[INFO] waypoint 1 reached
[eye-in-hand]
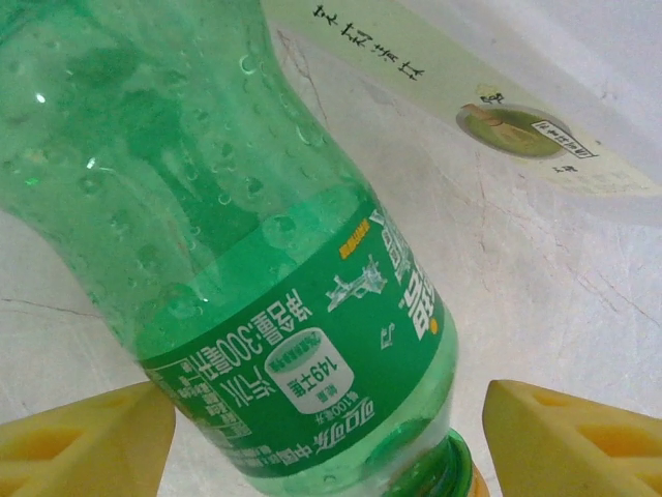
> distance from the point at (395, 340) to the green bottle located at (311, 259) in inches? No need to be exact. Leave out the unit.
1
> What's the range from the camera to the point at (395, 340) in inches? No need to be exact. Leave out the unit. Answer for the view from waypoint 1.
3
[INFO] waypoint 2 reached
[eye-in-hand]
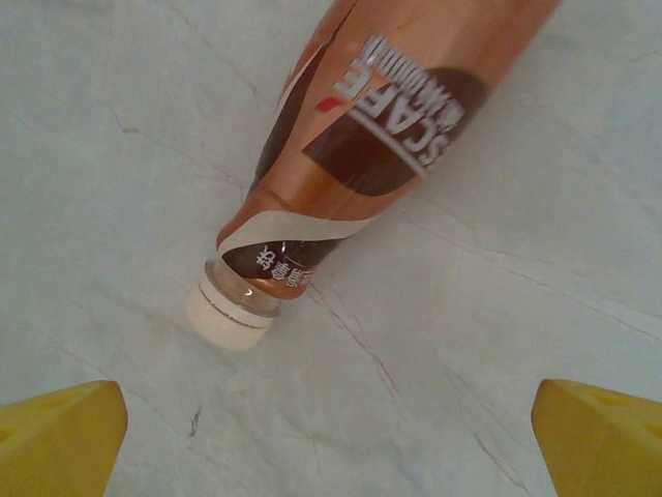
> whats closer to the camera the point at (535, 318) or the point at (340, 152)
point at (340, 152)
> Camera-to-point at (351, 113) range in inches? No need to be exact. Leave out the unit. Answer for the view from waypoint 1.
5
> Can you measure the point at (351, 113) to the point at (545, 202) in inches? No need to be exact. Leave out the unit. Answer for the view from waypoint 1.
3
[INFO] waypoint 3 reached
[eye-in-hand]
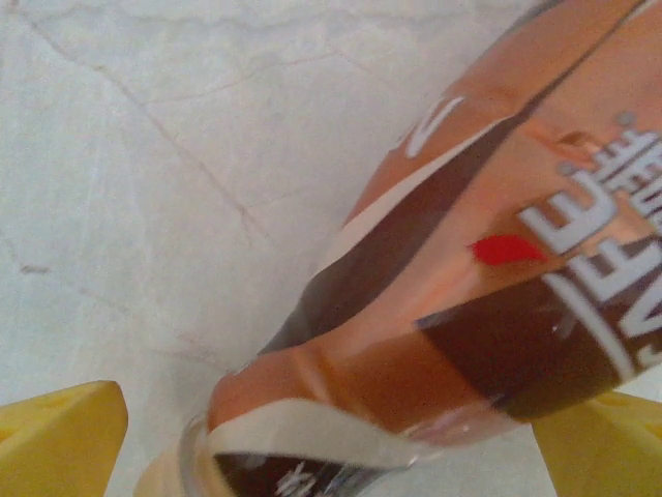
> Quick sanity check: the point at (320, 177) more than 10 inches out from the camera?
No.
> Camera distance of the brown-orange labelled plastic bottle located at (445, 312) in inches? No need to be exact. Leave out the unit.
2
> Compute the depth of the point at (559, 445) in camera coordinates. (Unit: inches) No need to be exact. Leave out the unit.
3
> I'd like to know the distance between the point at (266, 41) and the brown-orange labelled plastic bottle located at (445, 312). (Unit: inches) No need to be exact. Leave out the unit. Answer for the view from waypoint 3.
4
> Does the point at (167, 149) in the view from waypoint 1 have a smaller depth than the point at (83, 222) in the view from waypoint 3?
Yes.
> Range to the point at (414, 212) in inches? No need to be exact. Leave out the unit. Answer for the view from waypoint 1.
5
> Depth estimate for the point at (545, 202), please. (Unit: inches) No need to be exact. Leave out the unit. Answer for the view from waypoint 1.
6
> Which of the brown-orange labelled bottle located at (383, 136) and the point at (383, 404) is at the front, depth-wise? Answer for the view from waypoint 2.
brown-orange labelled bottle located at (383, 136)
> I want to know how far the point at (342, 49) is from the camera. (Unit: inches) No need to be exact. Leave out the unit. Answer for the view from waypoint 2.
4
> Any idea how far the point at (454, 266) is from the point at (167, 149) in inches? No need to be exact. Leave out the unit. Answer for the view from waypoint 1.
4
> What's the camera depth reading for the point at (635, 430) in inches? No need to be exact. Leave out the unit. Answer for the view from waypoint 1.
3
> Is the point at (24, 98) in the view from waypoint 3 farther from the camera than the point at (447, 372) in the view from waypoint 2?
No.
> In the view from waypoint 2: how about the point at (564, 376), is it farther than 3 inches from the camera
Yes.
